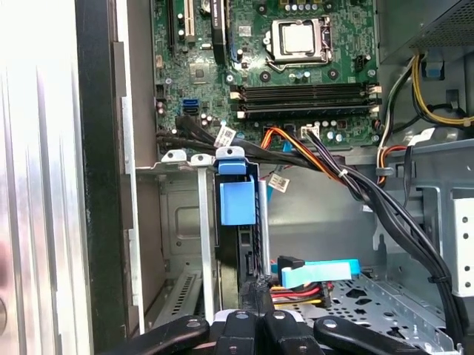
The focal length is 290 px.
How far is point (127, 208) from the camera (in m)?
0.17
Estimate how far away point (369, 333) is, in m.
0.10
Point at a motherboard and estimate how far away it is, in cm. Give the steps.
Position in the image: (247, 66)
Edge pixels: (155, 74), (376, 74)
Size in the image = 376 − 155 = 221 px
True size ≈ 24.4 cm
Depth = focal length × true size / size in the image = 290 × 24.4 / 221 = 32.0 cm
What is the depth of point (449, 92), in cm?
33.6
